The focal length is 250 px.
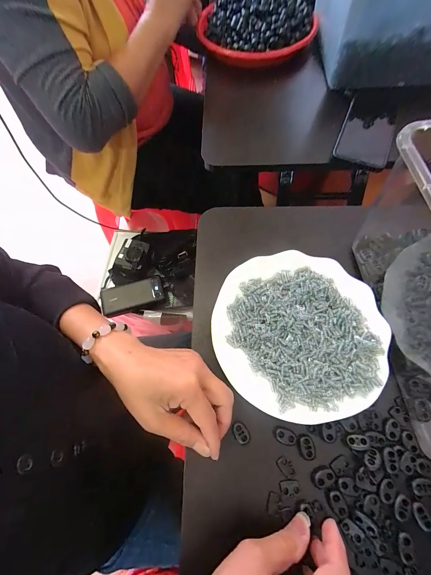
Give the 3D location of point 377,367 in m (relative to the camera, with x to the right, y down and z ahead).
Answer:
(0.162, 0.081, 0.257)

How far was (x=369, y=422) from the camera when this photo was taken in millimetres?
259

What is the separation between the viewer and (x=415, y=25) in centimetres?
38.8

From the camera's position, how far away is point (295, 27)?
0.503m

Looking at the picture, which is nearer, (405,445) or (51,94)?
(405,445)

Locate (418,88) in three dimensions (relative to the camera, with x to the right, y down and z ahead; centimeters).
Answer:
(36.5, -35.9, 47.7)

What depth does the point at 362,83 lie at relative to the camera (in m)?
0.469

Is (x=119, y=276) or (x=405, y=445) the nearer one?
(x=405, y=445)

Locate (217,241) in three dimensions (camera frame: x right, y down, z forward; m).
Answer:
(0.002, -0.079, 0.442)

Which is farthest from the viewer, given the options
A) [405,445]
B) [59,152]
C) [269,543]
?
[59,152]

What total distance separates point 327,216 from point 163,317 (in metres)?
0.426

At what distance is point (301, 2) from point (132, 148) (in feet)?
1.471

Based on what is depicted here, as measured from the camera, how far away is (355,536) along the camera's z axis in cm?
22.1

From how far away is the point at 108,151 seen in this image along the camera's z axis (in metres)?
0.556

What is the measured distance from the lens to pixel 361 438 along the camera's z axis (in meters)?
0.249

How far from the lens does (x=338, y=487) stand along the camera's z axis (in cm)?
23.7

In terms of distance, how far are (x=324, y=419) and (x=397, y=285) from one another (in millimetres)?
172

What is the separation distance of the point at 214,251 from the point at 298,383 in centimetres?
27.4

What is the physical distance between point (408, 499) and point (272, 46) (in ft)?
2.297

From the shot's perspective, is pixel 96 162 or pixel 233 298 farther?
pixel 96 162

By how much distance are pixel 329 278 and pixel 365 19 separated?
39.8 cm

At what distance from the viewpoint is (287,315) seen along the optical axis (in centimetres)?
28.5

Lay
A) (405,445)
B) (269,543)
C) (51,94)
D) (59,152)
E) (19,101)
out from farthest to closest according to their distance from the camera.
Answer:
1. (59,152)
2. (19,101)
3. (51,94)
4. (405,445)
5. (269,543)
